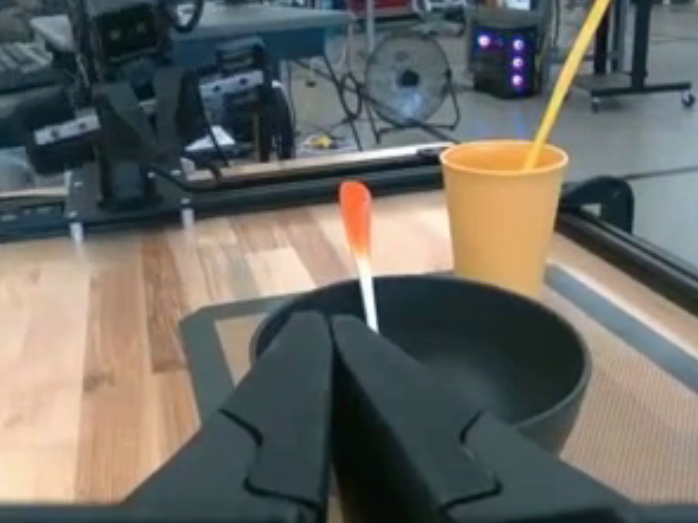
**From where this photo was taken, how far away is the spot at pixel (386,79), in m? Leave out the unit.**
4.587

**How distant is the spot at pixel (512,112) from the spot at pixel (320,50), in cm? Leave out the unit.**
364.2

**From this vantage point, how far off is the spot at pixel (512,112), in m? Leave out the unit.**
4.670

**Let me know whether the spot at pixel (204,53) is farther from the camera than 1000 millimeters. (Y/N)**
N.

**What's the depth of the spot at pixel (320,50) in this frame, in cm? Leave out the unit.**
121.1

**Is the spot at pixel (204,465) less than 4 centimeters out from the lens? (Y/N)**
N.

